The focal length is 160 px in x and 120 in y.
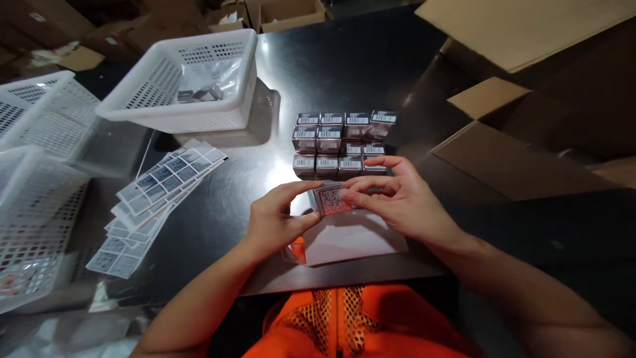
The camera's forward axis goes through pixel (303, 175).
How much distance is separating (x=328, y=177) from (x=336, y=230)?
0.149m

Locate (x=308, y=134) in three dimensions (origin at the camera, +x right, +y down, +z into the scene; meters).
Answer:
(0.009, -0.092, 0.264)

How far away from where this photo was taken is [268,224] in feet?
0.593

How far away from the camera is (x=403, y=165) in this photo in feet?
0.562

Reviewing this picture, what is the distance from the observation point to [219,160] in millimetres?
378

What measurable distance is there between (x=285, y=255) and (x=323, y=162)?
0.214 m

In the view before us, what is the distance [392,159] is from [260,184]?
0.850 ft

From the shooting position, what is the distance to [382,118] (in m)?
0.260

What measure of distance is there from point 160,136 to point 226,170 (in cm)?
29.8

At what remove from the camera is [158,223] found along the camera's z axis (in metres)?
0.326

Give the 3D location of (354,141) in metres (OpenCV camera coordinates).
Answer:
(0.100, -0.090, 0.307)

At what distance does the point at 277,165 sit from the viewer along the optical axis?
36.6cm

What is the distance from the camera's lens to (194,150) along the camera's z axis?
406mm

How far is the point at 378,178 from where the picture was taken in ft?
0.626

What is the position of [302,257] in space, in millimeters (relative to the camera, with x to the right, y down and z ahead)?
(-1, 160, 232)

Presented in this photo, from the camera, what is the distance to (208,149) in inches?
15.83

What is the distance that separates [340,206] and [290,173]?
7.39 inches
